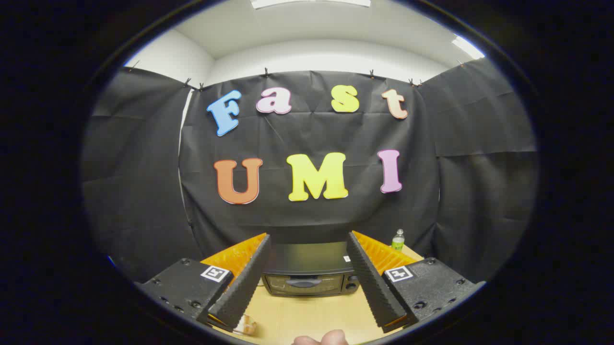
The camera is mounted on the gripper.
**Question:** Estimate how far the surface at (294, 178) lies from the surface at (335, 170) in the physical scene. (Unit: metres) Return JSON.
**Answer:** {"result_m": 0.244}

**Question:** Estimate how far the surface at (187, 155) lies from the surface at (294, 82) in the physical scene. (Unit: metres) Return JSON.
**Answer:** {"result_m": 0.952}

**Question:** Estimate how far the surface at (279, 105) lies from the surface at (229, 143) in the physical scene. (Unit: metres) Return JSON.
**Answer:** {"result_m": 0.424}

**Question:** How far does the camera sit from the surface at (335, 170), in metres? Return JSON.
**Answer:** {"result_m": 0.907}

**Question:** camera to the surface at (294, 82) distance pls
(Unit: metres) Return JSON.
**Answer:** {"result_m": 0.916}

